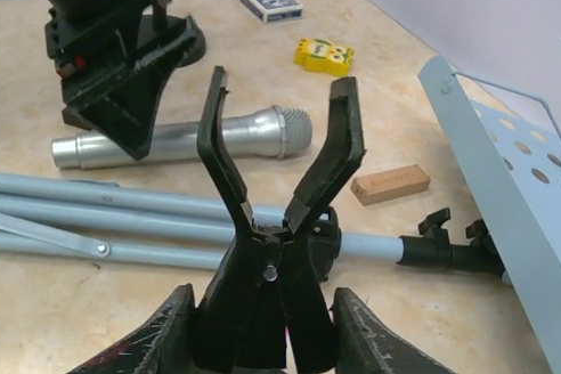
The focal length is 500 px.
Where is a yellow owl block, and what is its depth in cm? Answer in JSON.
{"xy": [325, 57], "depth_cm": 60.2}
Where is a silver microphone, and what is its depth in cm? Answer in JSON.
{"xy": [268, 132], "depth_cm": 45.5}
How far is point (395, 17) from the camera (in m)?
0.785
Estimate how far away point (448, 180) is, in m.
0.502
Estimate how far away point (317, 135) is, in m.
0.523
